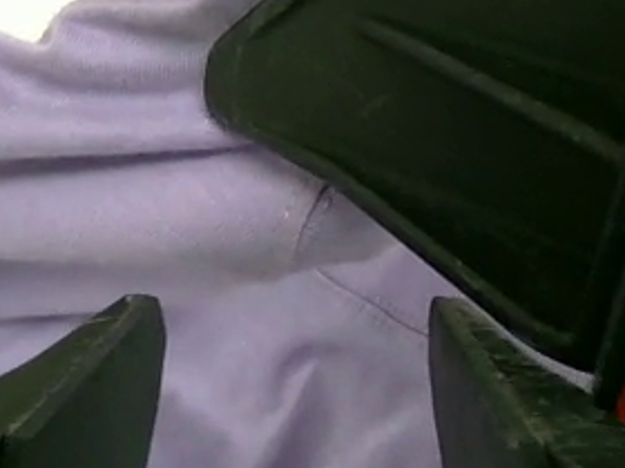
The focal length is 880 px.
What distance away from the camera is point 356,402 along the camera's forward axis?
22.6 cm

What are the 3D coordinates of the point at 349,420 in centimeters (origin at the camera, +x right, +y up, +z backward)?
(0.9, -4.8, -22.6)

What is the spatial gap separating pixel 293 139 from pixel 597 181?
48 millimetres

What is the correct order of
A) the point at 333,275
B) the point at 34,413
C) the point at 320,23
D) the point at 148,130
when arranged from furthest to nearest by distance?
the point at 333,275 → the point at 148,130 → the point at 320,23 → the point at 34,413

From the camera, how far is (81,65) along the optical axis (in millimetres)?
146

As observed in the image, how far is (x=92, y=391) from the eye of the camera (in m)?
0.105

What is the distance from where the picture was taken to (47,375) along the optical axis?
107mm

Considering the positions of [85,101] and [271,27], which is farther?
[85,101]

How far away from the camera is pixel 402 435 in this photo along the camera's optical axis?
0.740ft

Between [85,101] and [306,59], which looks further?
[85,101]

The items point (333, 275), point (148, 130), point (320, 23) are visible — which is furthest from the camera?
point (333, 275)

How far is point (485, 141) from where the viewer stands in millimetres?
108

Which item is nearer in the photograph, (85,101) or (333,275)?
(85,101)

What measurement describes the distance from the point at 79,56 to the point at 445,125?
0.221ft

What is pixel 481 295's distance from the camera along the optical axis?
10.5 cm

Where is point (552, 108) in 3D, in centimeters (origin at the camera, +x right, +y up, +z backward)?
(2.8, 1.5, -10.0)

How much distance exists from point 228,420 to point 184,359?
20 mm

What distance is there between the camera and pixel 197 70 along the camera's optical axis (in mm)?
143

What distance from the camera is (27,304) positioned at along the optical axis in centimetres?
19.9

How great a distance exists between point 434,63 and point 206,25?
4.6 centimetres

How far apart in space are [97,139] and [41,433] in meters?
0.072

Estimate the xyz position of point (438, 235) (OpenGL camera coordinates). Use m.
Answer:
(0.016, 0.000, -0.112)
